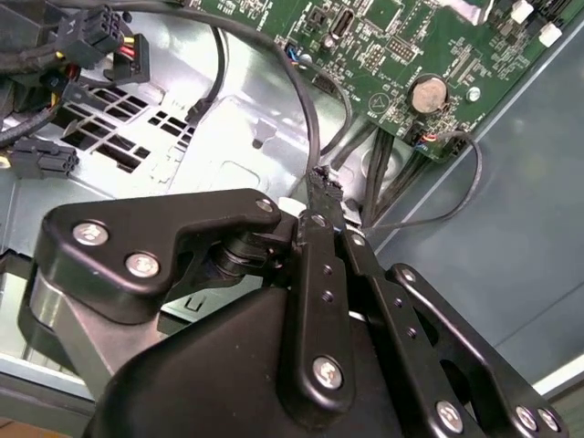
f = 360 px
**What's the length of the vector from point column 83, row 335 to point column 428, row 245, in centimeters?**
About 19.5 cm

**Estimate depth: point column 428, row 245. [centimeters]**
About 21.8 cm

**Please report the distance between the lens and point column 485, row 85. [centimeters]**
About 20.9 cm

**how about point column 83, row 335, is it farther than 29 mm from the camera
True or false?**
True

